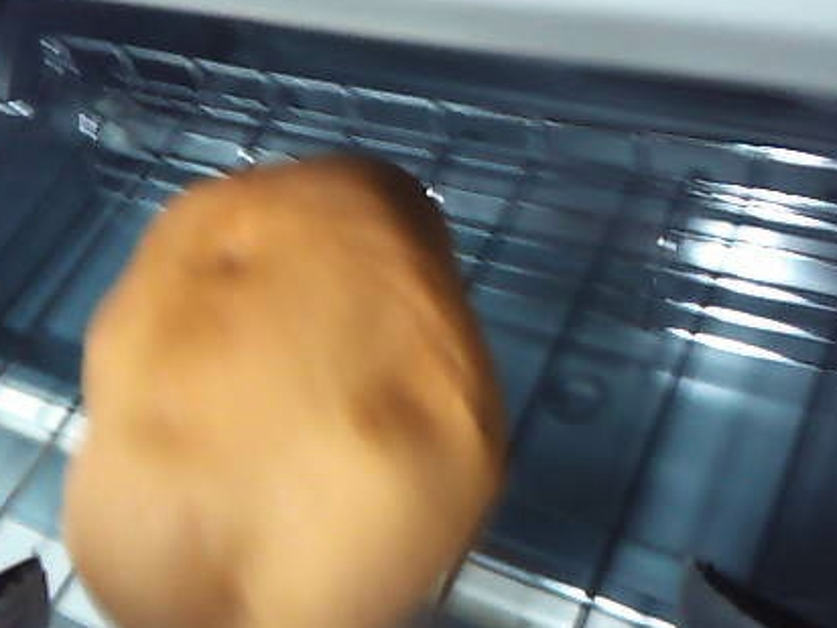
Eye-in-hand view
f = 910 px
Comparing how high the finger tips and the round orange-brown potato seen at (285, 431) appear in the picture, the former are lower.
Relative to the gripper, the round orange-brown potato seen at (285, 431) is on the left.
